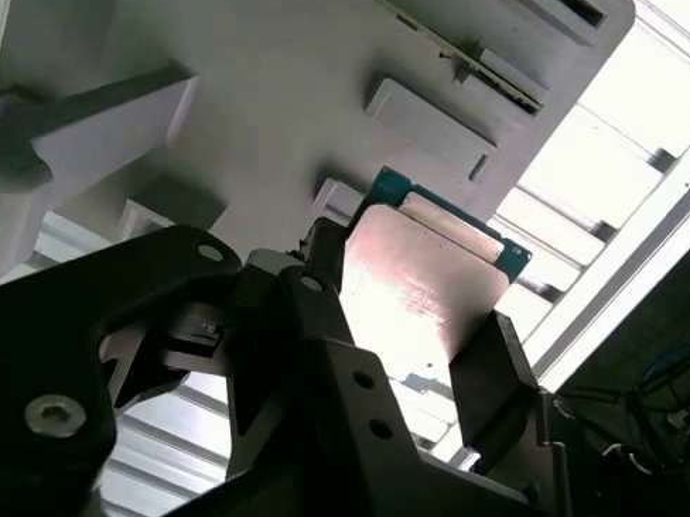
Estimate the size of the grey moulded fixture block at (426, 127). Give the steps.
True size ≈ 5.5 cm
Edge pixels: (376, 93), (485, 166)
Apparent size = √((485 - 376)² + (166 - 93)²) = 131 px
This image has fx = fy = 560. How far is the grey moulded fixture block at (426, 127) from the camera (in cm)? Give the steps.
Distance = focal length × true size / apparent size = 560 × 5.5 / 131 = 23.5 cm
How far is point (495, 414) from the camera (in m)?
0.136
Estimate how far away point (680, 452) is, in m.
1.060
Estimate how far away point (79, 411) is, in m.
0.068
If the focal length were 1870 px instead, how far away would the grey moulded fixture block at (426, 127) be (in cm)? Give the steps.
Distance = focal length × true size / apparent size = 1870 × 5.5 / 131 = 78.5 cm
